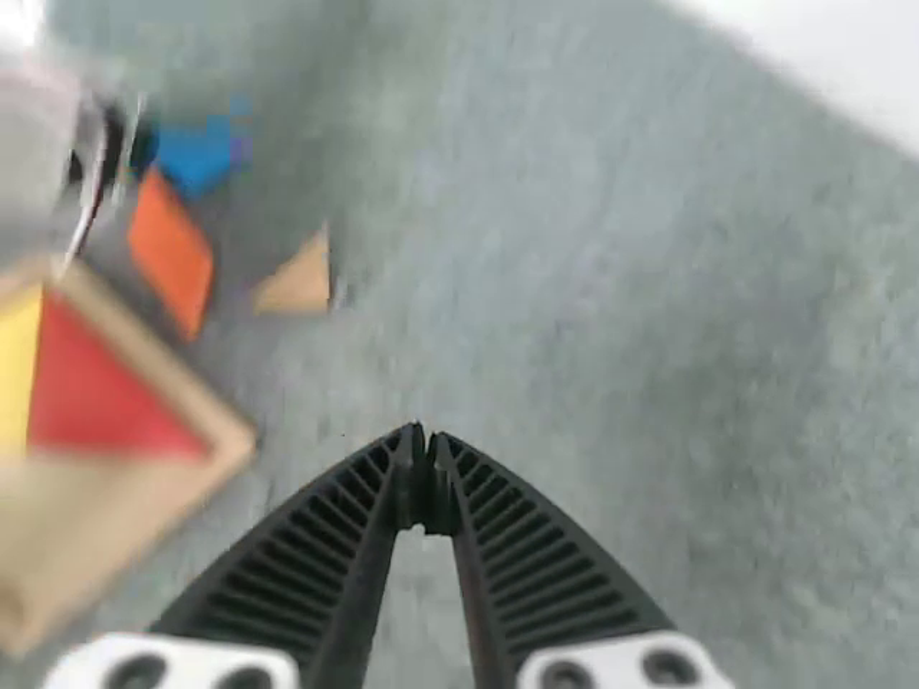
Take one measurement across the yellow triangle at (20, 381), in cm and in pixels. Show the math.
Actual span ≈ 6.3 cm
Edge pixels: (20, 293), (20, 450)
Span in the image = 450 - 293 = 157 px
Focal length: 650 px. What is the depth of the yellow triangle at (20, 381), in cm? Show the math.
Depth = focal length · actual span / span in the image = 650 · 6.3 / 157 = 26.1 cm
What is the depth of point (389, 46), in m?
0.313
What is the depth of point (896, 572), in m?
0.322
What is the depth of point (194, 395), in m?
0.272
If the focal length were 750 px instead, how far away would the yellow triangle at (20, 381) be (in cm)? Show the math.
Depth = focal length · actual span / span in the image = 750 · 6.3 / 157 = 30.1 cm
